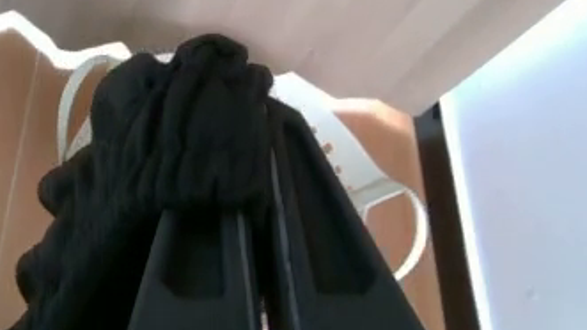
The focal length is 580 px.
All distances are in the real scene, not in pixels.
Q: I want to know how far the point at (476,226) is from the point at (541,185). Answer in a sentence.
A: As the crow flies, the point at (476,226) to the point at (541,185) is 16.6 cm.
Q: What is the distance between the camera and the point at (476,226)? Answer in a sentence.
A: The z-distance from the camera to the point at (476,226) is 116.9 cm.
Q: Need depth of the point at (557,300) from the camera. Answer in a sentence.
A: The range from the camera to the point at (557,300) is 98.2 cm.
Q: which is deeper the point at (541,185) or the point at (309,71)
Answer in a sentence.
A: Depth comparison of the point at (541,185) and the point at (309,71): the farther is the point at (309,71).
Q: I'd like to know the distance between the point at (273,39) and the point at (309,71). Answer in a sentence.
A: Going straight from the point at (273,39) to the point at (309,71) covers 13.7 cm.
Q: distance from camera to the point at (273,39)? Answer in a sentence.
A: The distance between the lens and the point at (273,39) is 109.7 cm.
